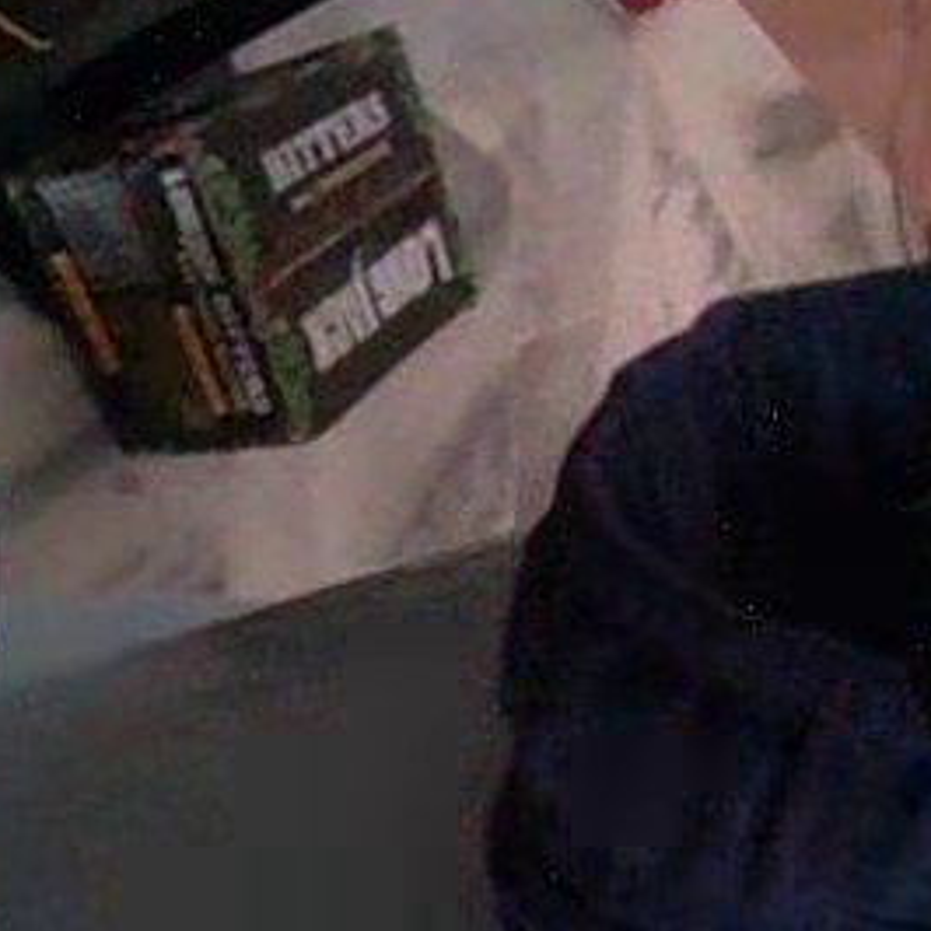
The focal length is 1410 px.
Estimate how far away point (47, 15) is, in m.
0.610
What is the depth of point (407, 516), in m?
1.140
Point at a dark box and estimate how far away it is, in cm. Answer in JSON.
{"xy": [250, 246], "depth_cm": 82.2}
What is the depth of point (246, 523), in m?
1.008
